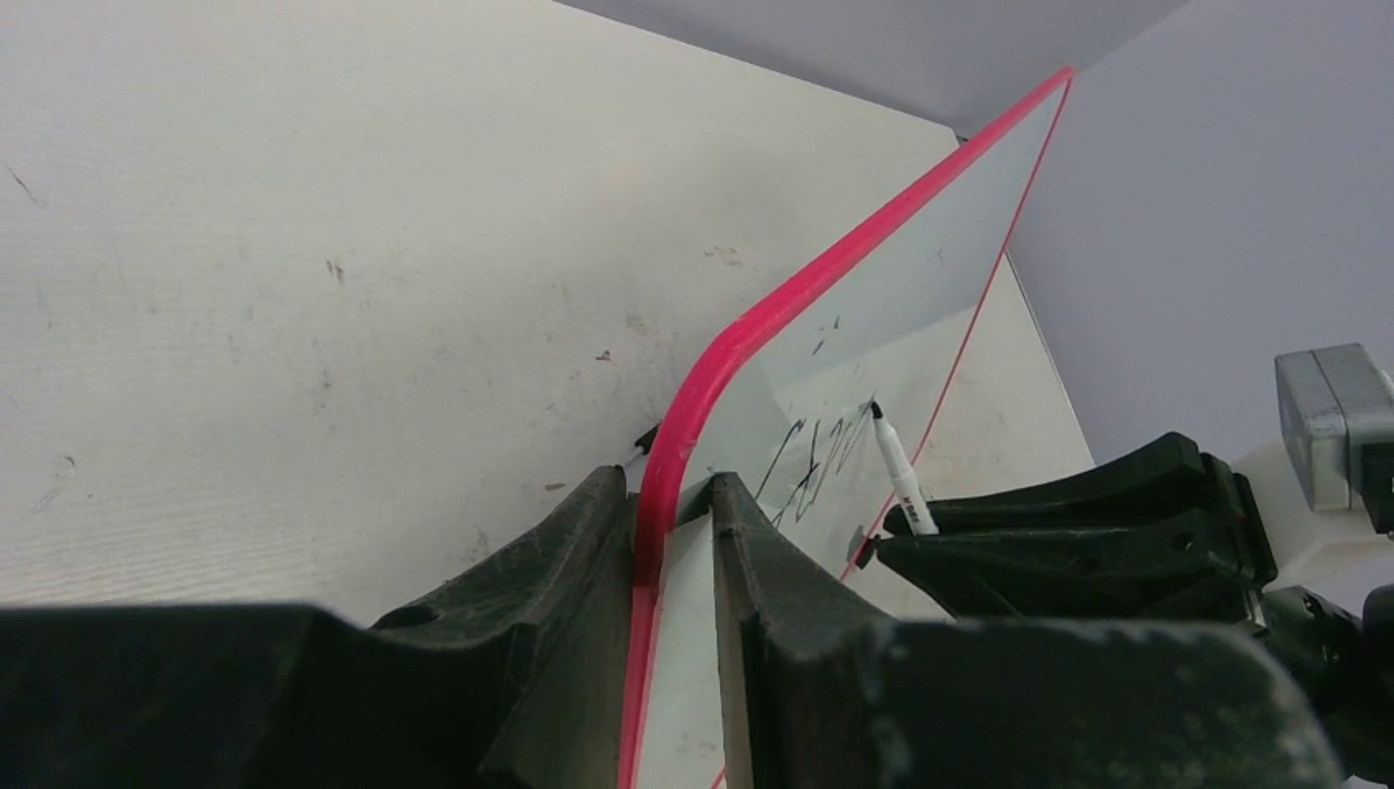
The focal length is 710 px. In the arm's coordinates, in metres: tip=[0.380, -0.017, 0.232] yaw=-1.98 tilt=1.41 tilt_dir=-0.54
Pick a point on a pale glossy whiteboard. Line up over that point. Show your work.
Pale glossy whiteboard: at (781, 431)
Spot straight below the gripper: (668, 484)
Gap right in the picture ≈ 0.032 m
Gap up in the picture ≈ 0.020 m
Picture right, in the arm's axes = (cos(yaw), sin(yaw)) = (cos(-1.98), sin(-1.98)) = (-0.398, -0.917)
Picture up, in the arm's axes = (-sin(yaw), cos(yaw)) = (0.917, -0.398)
Move = gap right × picture right + gap up × picture up = 0.032 × (-0.398, -0.917) + 0.020 × (0.917, -0.398) = (0.006, -0.037) m
Target = tip + move = (0.380, -0.017) + (0.006, -0.037) = (0.386, -0.054) m
Length of the move = √(0.006² + (-0.037)²) = 0.037 m
Lined up already (within 0.02 m)? 0.037 ≥ 0.02, so no
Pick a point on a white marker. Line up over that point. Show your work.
White marker: at (916, 502)
Spot straight below the gripper: (668, 484)
Gap right in the picture ≈ 0.171 m
Gap up in the picture ≈ 0.050 m, after correcting for the viewing angle (in raw pixels, the point is below the landing spot)
Picture right, in the arm's axes = (cos(yaw), sin(yaw)) = (cos(-1.98), sin(-1.98)) = (-0.398, -0.917)
Picture up, in the arm's axes = (-sin(yaw), cos(yaw)) = (0.917, -0.398)
Move = gap right × picture right + gap up × picture up = 0.171 × (-0.398, -0.917) + 0.050 × (0.917, -0.398) = (-0.022, -0.177) m
Target = tip + move = (0.380, -0.017) + (-0.022, -0.177) = (0.358, -0.194) m
Length of the move = √((-0.022)² + (-0.177)²) = 0.178 m
Lined up already (within 0.02 m)? 0.178 ≥ 0.02, so no
